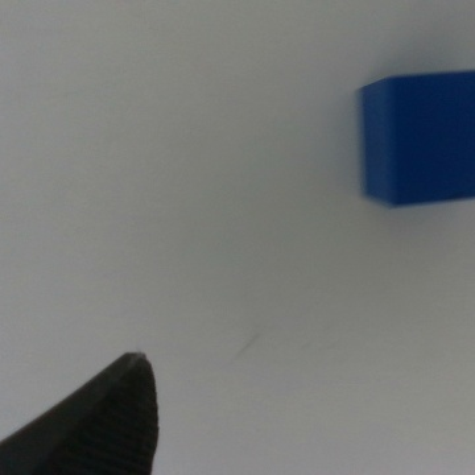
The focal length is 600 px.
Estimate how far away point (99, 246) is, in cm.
27.0
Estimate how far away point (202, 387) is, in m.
0.287
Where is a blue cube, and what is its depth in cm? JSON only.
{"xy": [433, 114], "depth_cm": 23.0}
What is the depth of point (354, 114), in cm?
27.7
